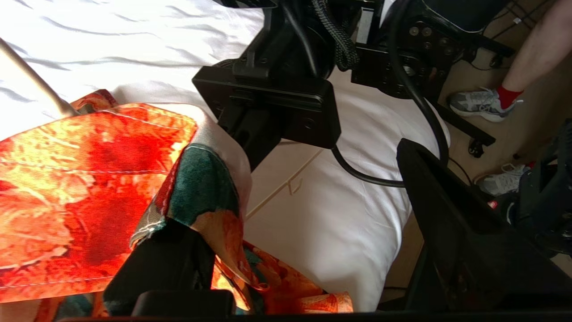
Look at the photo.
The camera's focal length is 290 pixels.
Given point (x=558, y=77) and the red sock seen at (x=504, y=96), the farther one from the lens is point (x=558, y=77).
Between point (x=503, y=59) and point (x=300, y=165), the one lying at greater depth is point (x=503, y=59).
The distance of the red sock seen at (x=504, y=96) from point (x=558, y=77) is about 484 mm.
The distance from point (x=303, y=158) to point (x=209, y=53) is 228 mm.
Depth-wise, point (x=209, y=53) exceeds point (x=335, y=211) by 64 mm.
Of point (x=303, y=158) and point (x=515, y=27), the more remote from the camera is point (x=515, y=27).
